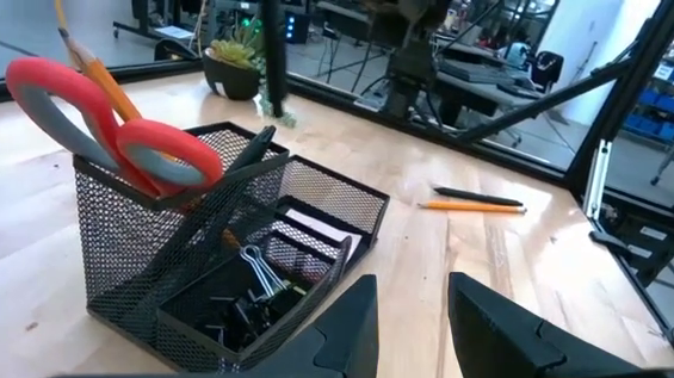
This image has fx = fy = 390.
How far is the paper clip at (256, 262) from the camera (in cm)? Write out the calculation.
Actual size ≈ 3.6 cm
Edges: (246, 246), (277, 292)
Size in pixels = √((277 − 246)² + (292 − 246)²) = 55 px
Distance = focal length × actual size ÷ size in pixels = 390 × 3.6 ÷ 55 = 25.5 cm
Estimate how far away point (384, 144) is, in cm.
62.8
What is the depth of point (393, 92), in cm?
71.5
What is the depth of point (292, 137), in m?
0.54
